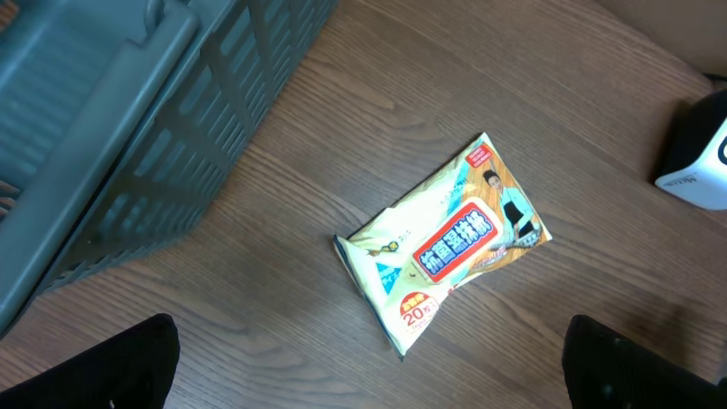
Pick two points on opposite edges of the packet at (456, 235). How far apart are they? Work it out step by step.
Real size ≈ 19.7 cm
Edges: (366, 298), (521, 191)
Size in the image = sqrt((521 - 366)^2 + (298 - 191)^2) = 188 px
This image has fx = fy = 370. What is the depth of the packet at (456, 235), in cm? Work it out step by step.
Depth = focal length * real size / size in the image = 370 * 19.7 / 188 = 38.8 cm
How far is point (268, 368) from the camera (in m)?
0.371
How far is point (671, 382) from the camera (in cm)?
6.1
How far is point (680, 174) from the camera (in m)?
0.404
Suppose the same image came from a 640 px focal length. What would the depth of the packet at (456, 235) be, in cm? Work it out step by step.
Depth = focal length * real size / size in the image = 640 * 19.7 / 188 = 67.1 cm
